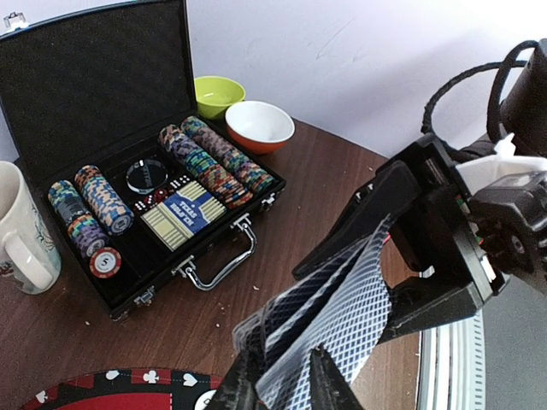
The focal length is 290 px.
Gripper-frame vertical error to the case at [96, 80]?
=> Up 121mm
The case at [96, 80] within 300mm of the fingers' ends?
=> No
